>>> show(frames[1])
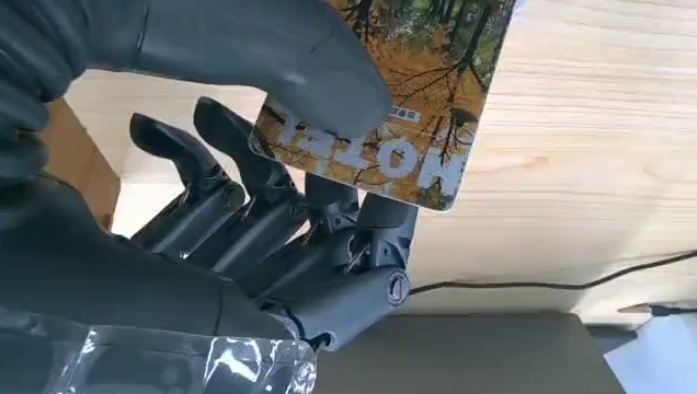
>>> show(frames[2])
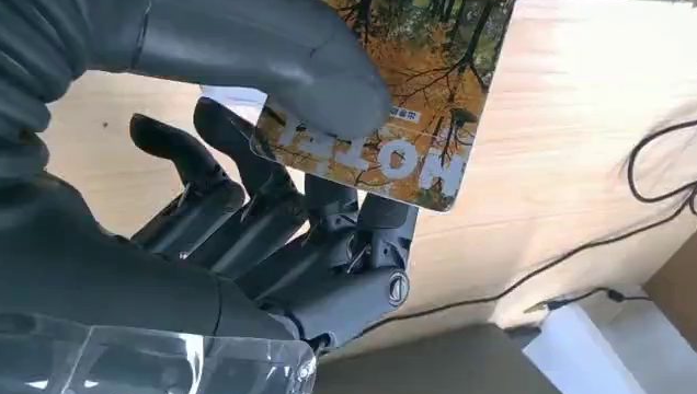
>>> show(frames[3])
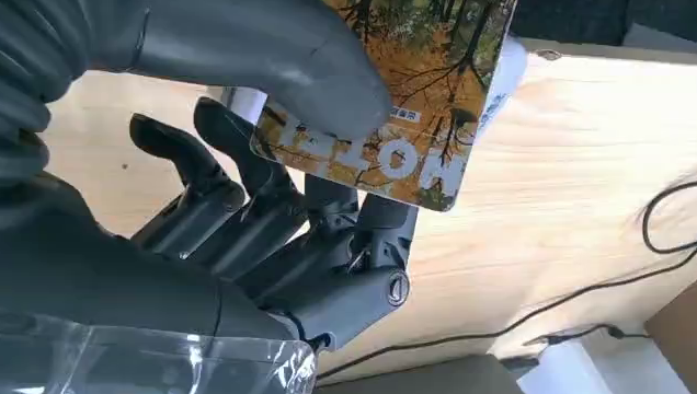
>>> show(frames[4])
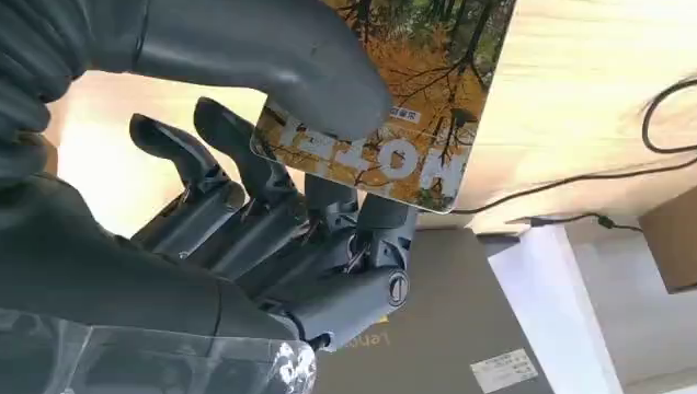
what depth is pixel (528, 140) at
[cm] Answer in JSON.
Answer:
{"estimate_cm": 39.9}
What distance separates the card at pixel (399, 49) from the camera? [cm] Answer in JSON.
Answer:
{"estimate_cm": 12.3}
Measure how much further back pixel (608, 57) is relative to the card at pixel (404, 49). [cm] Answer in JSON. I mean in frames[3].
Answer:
{"estimate_cm": 13.7}
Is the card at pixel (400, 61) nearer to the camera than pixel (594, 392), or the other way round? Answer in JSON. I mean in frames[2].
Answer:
{"estimate": "card at pixel (400, 61)"}
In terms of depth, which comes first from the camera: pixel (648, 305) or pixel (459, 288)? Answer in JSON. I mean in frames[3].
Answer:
{"estimate": "pixel (459, 288)"}
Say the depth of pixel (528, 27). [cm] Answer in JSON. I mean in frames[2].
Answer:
{"estimate_cm": 27.4}
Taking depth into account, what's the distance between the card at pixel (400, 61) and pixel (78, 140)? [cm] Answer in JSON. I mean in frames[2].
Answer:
{"estimate_cm": 18.7}
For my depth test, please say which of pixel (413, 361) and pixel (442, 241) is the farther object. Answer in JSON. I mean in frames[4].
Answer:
{"estimate": "pixel (442, 241)"}
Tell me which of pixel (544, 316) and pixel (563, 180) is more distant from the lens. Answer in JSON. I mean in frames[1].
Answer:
{"estimate": "pixel (544, 316)"}
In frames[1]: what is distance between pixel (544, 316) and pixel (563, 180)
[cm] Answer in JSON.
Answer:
{"estimate_cm": 21.9}
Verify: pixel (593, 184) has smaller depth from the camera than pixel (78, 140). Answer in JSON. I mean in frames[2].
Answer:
{"estimate": false}
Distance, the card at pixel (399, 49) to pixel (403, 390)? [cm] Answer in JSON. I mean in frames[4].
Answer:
{"estimate_cm": 37.4}
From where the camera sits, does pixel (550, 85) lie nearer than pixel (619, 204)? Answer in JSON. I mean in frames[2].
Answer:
{"estimate": true}
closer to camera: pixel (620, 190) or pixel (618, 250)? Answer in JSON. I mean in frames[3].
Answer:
{"estimate": "pixel (620, 190)"}
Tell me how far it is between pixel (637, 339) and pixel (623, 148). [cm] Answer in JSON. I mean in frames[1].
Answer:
{"estimate_cm": 36.3}
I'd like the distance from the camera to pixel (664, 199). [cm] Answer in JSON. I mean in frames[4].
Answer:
{"estimate_cm": 64.0}
